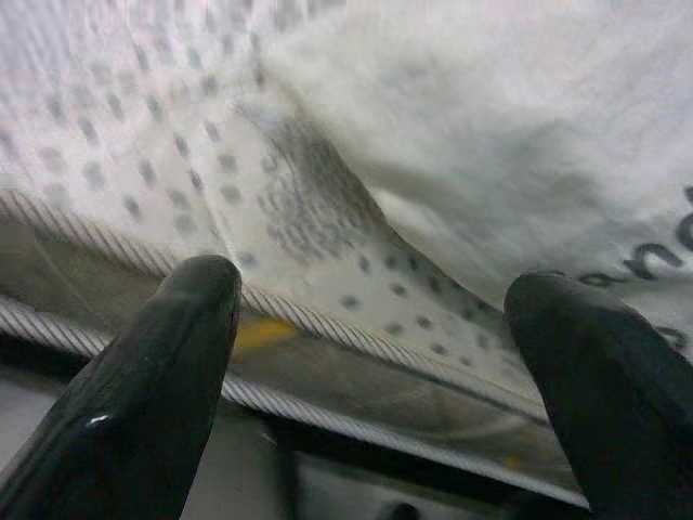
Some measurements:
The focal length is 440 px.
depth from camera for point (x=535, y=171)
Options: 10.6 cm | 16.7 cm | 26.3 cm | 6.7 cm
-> 16.7 cm
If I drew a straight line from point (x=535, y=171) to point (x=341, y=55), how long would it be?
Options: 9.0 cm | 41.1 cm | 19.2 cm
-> 9.0 cm
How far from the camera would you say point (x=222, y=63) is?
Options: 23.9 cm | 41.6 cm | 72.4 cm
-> 23.9 cm
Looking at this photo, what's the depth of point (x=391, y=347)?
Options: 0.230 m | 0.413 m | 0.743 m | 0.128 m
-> 0.230 m
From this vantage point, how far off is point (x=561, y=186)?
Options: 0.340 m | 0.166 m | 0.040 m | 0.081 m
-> 0.166 m
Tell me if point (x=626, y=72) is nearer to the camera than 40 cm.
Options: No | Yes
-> Yes
